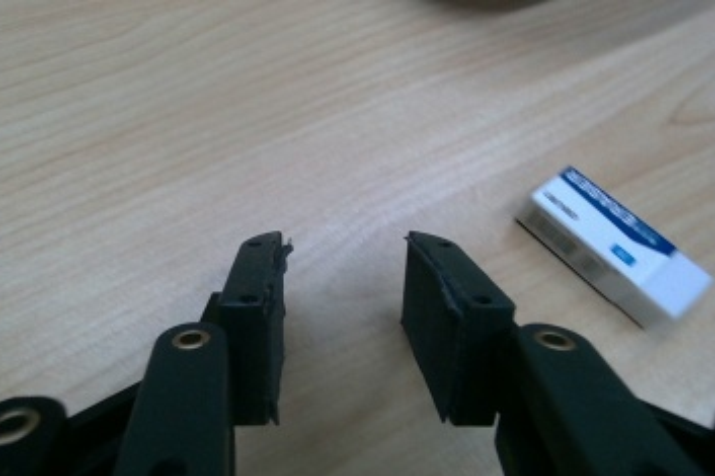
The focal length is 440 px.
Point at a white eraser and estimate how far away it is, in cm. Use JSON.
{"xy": [592, 231], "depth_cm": 11.1}
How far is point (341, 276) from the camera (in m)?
0.118
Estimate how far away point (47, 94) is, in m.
0.150
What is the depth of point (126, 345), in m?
0.109
